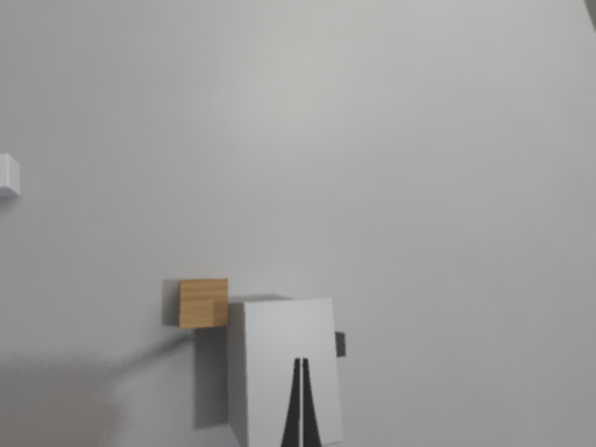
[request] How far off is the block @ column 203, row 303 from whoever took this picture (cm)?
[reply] About 22.7 cm
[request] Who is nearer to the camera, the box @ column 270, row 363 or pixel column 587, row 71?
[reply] The box @ column 270, row 363
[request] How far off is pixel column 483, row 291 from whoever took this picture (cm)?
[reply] About 33.4 cm
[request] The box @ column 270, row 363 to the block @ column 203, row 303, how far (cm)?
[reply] About 5.9 cm
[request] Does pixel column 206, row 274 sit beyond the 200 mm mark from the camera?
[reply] Yes
